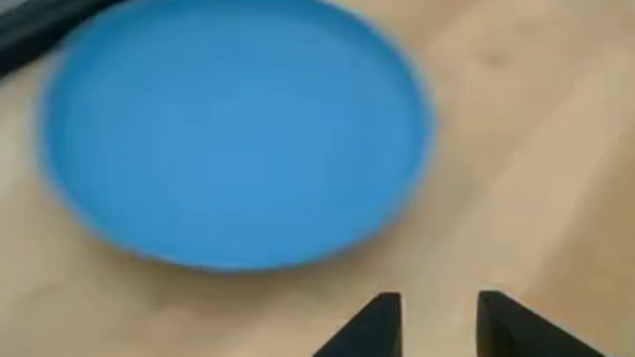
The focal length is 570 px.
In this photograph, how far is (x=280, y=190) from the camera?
1.009ft

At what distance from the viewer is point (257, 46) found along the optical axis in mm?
363

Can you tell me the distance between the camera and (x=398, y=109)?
331 millimetres

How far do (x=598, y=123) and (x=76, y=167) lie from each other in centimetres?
30.7

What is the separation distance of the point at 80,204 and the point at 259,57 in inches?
5.66

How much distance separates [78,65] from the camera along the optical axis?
0.33 m

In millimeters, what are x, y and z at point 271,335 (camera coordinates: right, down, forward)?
(-20, 71, 259)

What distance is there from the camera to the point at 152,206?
0.29 metres

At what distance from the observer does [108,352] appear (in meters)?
0.25

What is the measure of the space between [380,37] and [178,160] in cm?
13.9

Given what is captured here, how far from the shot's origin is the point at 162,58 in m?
0.35

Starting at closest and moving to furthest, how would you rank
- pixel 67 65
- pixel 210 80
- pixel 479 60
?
pixel 67 65
pixel 210 80
pixel 479 60

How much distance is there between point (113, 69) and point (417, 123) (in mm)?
172

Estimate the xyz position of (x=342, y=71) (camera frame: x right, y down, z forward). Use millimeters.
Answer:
(16, -65, 358)

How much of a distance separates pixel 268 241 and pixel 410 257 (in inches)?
2.85

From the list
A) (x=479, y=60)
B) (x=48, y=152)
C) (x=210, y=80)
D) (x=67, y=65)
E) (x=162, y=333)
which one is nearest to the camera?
(x=162, y=333)

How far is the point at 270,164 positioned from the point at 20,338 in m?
0.14

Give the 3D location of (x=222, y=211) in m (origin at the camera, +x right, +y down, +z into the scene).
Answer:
(-0.047, 0.017, 0.293)

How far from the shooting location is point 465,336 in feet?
0.86

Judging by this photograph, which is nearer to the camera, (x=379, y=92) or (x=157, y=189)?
(x=157, y=189)

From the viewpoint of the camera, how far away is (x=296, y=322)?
0.26 metres

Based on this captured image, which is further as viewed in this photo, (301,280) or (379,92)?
(379,92)

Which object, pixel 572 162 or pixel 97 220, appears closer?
pixel 97 220
